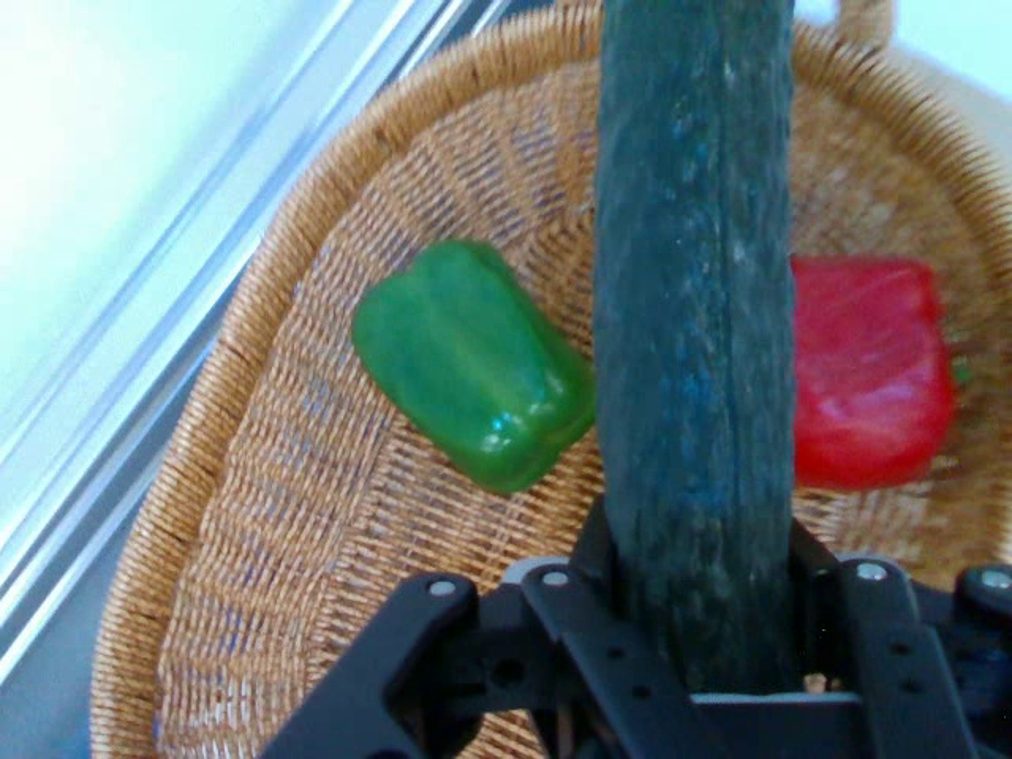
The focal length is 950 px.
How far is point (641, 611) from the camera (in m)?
0.15
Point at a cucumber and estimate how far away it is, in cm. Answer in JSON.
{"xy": [696, 317], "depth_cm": 14.4}
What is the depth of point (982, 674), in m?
0.13
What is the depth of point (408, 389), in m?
0.32
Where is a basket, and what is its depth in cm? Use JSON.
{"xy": [271, 524], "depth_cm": 36.3}
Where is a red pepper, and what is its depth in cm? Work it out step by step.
Location: (870, 372)
Endpoints: (873, 256), (876, 487)
Span in pixels = √((876 - 873)² + (487 - 256)²) = 231 px
Actual span ≈ 7.0 cm
Depth = focal length · actual span / span in pixels = 950 · 7.0 / 231 = 28.8 cm
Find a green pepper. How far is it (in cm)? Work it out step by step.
Location: (476, 364)
Endpoints: (398, 272), (555, 460)
Span in pixels = √((555 - 398)² + (460 - 272)²) = 245 px
Actual span ≈ 8.6 cm
Depth = focal length · actual span / span in pixels = 950 · 8.6 / 245 = 33.3 cm
